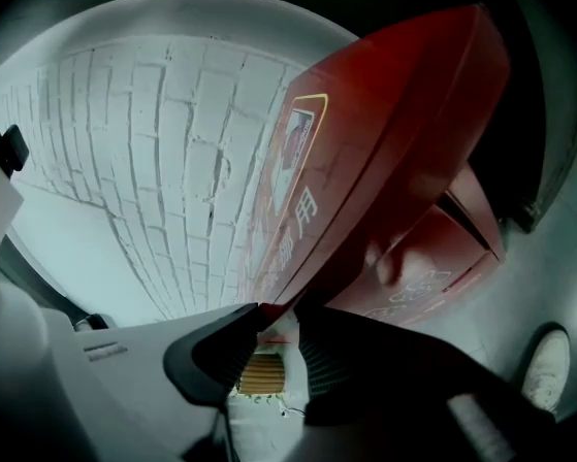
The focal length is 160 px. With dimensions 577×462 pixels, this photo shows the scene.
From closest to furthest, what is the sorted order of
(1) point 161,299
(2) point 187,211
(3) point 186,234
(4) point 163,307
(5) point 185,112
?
(5) point 185,112, (2) point 187,211, (3) point 186,234, (1) point 161,299, (4) point 163,307

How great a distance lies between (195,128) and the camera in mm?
208

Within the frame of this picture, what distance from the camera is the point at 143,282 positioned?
20.31 inches

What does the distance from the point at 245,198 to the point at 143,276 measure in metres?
0.593

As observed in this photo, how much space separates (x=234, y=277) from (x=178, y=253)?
20.7cm

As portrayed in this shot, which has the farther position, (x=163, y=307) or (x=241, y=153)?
(x=163, y=307)

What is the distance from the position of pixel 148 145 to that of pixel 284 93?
0.849 feet

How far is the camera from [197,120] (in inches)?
7.88

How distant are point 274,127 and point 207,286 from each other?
0.583m

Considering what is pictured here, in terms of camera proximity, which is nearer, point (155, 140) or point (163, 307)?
point (155, 140)

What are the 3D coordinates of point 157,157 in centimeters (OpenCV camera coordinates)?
(-24.7, -14.1, 22.6)

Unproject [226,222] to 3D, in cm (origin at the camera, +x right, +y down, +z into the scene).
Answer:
(-14.5, -2.1, 35.1)

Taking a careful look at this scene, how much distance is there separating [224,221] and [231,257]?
0.137 meters

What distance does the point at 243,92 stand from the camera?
0.601 ft

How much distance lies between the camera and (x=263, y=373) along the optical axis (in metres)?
1.073

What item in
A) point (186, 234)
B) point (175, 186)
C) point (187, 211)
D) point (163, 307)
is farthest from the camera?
point (163, 307)

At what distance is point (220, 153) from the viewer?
0.245 m

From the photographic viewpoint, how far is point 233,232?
0.376m

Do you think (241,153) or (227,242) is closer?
(241,153)

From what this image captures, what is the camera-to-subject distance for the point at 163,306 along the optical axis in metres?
0.702

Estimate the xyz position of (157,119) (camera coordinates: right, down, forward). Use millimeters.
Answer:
(-220, -191, 181)

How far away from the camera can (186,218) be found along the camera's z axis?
0.330 m

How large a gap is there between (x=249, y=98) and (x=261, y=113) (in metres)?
0.031
